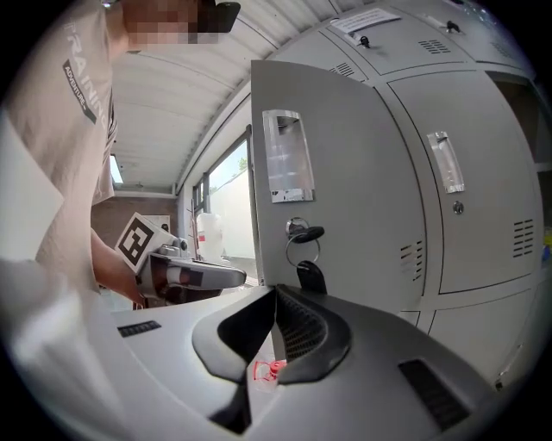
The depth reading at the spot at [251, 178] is 1.5 metres.
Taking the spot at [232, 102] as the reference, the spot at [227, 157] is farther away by 0.9 metres.
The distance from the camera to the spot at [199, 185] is 3.1 metres.
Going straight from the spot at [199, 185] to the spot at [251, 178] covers 2.5 metres.
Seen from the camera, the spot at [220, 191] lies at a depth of 2.3 metres.
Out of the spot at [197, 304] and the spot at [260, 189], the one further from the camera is the spot at [260, 189].
